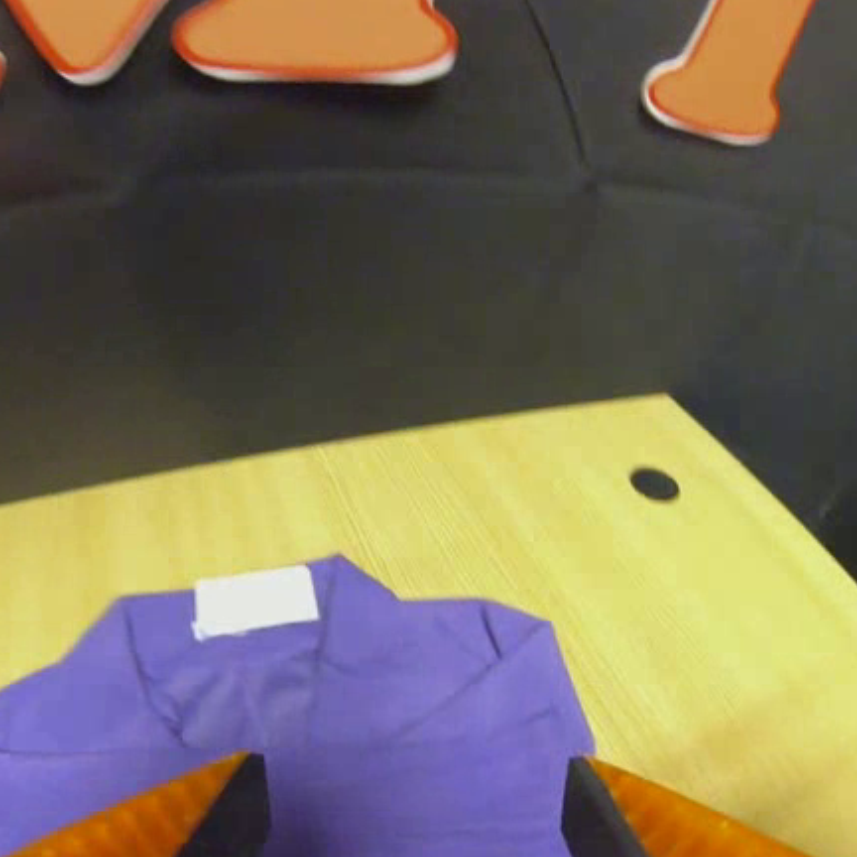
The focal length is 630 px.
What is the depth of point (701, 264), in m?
0.528
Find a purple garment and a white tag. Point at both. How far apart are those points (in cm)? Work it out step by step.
Purple garment: at (399, 721), depth: about 41.6 cm
White tag: at (241, 602), depth: about 47.9 cm
Difference across the image: about 15.2 cm
Depth difference = 47.9 - 41.6 = 6.3 cm
Total distance = sqrt(difference across the image^2 + depth difference^2) = sqrt(15.2^2 + 6.3^2) = 16.5 cm
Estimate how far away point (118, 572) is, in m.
0.495
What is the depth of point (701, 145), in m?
0.393
